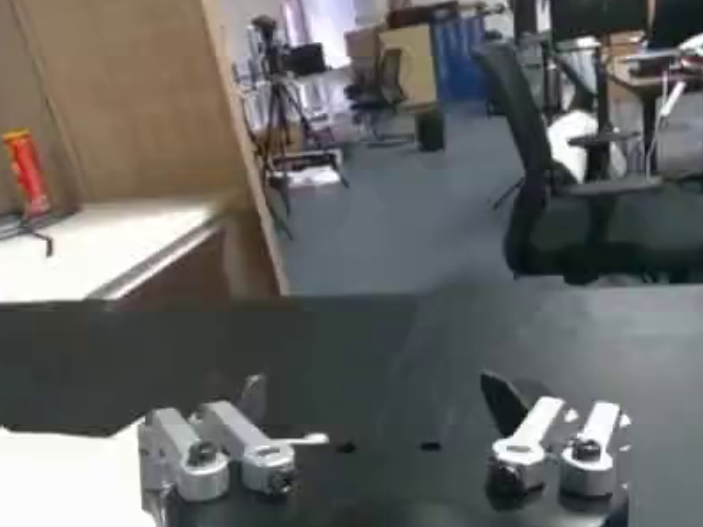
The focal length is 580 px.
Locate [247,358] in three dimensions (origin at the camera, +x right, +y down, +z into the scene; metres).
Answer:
(-0.103, 0.092, 0.567)

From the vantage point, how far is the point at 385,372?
0.499 metres

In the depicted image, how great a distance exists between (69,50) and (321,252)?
1.947 meters

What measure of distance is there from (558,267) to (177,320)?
113.4 centimetres

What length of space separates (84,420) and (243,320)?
0.640 ft

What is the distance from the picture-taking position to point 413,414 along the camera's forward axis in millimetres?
436

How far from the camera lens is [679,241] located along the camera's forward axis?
1447 mm

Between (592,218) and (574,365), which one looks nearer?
(574,365)

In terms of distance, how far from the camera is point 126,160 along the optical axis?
61.52 inches

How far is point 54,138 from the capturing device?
1601mm

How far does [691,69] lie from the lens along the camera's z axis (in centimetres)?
189.7

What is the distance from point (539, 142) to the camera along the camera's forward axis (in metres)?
1.558

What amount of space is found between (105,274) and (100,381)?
0.397 metres

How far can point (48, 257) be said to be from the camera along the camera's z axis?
108.7cm

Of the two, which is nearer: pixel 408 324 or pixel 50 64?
pixel 408 324

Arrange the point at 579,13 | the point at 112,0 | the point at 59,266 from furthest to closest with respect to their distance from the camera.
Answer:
the point at 579,13, the point at 112,0, the point at 59,266

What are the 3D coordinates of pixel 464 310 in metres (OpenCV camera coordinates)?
(0.112, 0.046, 0.575)

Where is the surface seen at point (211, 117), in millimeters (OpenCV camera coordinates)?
(-356, -370, 1450)

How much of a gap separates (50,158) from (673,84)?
2.012 metres

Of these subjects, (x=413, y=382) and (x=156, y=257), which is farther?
(x=156, y=257)

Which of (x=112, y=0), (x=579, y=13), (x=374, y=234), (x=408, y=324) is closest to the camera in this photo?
(x=408, y=324)

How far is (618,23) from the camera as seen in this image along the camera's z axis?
6.571ft

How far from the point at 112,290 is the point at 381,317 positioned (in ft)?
1.732
